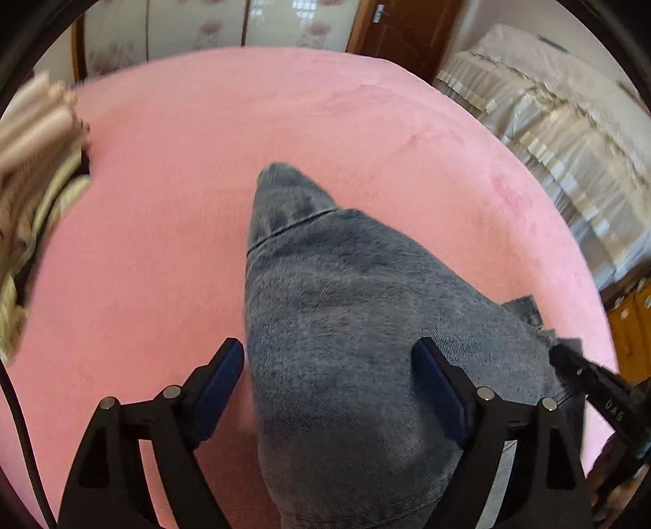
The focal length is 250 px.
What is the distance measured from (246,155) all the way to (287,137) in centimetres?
6.2

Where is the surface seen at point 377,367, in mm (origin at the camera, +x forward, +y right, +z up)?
(97, 22, -38)

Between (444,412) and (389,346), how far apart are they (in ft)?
0.128

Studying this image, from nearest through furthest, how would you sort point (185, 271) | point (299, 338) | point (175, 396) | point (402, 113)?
point (175, 396)
point (299, 338)
point (185, 271)
point (402, 113)

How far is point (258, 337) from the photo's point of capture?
11.1 cm

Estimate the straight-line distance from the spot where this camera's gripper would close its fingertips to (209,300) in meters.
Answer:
0.076

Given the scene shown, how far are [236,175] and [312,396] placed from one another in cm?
20.5

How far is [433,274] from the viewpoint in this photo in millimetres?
126

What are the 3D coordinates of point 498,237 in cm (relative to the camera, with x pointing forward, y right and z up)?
(23.5, 20.0, 4.5)

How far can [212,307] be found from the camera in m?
0.143

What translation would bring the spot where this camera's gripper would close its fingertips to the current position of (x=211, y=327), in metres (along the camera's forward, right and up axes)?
(0.006, -0.067, 0.004)

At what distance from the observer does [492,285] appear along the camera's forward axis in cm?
19.5

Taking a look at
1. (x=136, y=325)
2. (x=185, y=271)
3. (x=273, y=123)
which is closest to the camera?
(x=136, y=325)

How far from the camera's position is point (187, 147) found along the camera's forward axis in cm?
23.7

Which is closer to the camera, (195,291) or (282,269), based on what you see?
(282,269)

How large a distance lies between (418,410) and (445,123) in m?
0.544

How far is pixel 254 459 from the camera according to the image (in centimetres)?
9.9

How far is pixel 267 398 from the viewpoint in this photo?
9.7 cm

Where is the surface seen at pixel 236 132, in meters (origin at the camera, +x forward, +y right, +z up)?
(0.265, -0.110, 0.181)

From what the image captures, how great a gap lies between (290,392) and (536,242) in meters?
0.359

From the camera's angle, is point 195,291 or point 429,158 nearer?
point 195,291

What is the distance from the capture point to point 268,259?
0.419 ft

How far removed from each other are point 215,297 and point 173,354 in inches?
1.78

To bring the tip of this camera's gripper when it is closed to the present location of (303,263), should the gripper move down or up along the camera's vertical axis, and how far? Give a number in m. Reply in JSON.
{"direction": "up", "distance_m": 0.041}

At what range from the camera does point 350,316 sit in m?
0.109

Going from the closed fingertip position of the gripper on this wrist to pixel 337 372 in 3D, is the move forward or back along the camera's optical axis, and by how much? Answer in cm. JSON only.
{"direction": "back", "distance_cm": 3.5}

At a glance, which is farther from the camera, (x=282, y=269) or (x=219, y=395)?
(x=282, y=269)
